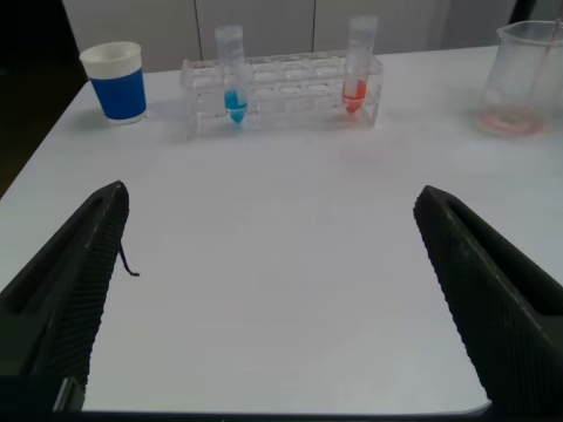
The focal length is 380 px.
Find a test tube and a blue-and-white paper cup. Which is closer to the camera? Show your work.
Test tube: pixel (228, 34), depth ≈ 43.5 cm
Blue-and-white paper cup: pixel (119, 92), depth ≈ 48.9 cm
Compare the depths: 43.5 < 48.9
Closer: test tube
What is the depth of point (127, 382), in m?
0.251
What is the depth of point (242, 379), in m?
0.247
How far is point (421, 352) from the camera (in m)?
0.252
